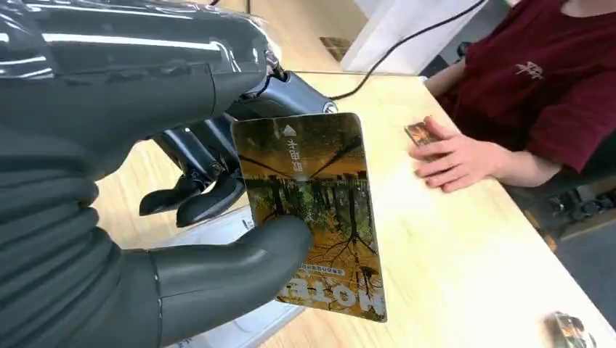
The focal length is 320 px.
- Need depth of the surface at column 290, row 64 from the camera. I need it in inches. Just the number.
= 14.4
